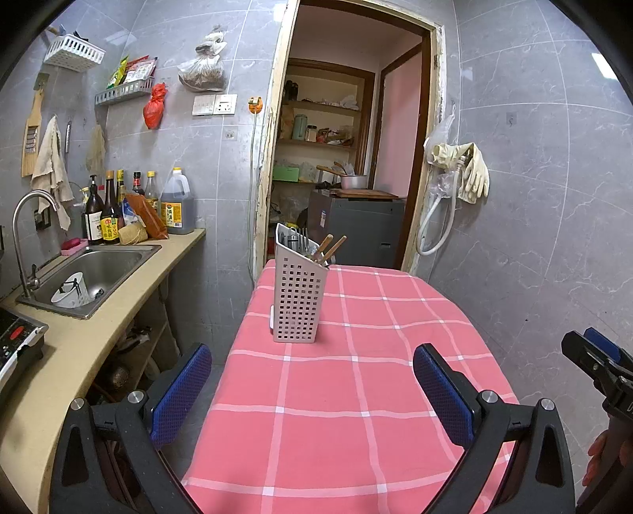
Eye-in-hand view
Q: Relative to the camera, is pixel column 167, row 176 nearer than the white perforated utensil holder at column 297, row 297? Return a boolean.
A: False
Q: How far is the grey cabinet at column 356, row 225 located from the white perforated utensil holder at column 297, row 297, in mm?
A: 1126 millimeters
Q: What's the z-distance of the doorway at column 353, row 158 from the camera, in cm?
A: 209.5 centimeters
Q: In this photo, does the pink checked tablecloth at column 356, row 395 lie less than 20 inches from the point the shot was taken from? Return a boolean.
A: True
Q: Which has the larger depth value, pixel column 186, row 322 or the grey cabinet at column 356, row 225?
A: The grey cabinet at column 356, row 225
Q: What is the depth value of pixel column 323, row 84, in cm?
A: 178.3 centimeters
